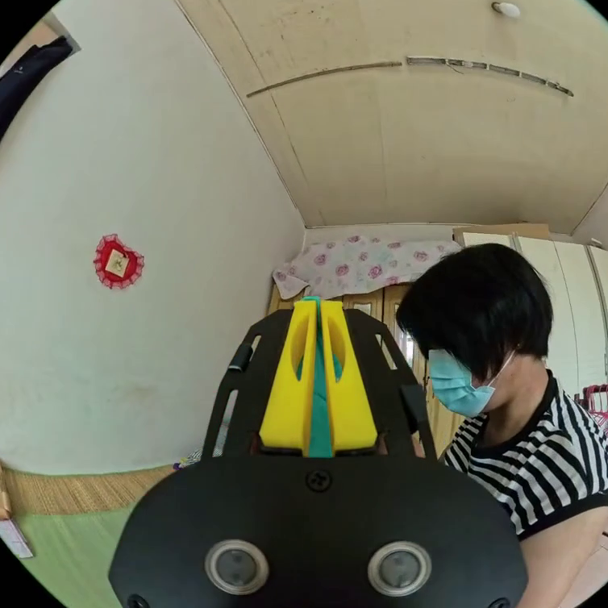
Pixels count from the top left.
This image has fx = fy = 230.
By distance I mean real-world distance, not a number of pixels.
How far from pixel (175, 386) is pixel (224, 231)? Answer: About 1.435 m apart.
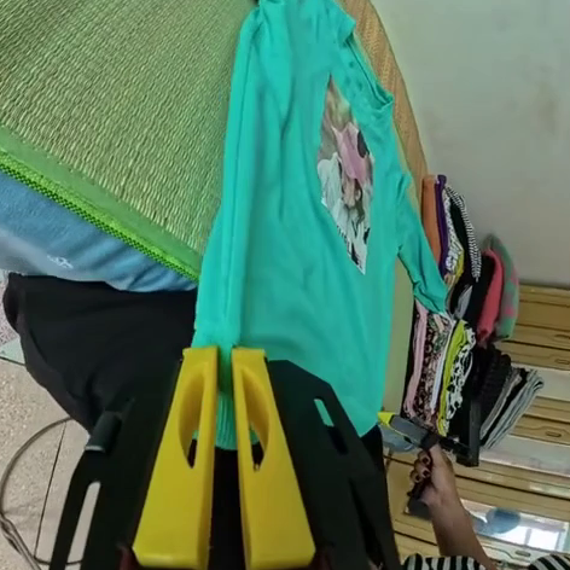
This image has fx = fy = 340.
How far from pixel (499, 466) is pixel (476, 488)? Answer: About 0.201 m apart.
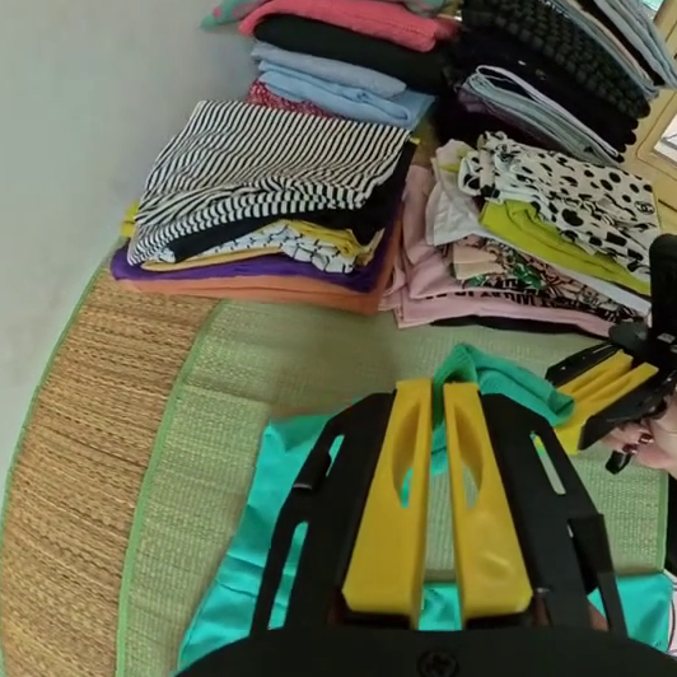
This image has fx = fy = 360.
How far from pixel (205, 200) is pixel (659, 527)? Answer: About 1.004 m apart.
